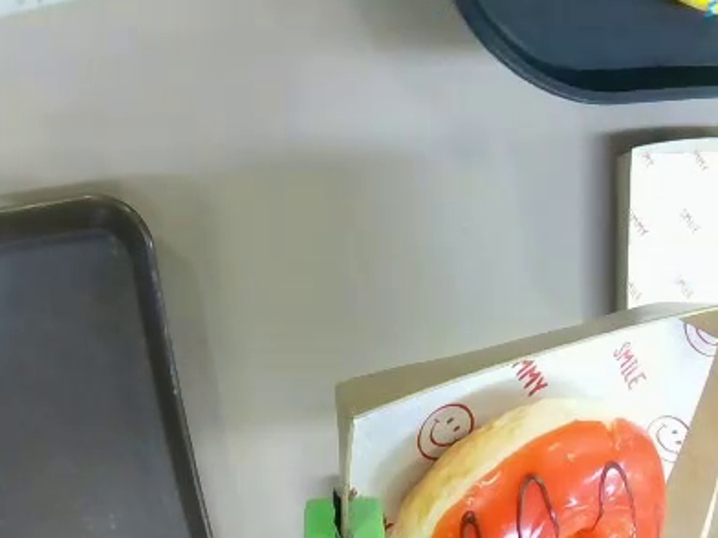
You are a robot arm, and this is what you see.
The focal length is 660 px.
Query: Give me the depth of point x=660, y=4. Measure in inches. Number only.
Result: 9.8
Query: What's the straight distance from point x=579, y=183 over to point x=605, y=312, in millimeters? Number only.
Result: 86
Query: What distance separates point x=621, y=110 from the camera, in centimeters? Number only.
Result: 38.1
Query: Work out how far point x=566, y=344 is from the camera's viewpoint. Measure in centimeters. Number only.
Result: 16.1
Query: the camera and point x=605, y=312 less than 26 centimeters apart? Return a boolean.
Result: False
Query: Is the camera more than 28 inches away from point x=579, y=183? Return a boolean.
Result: False
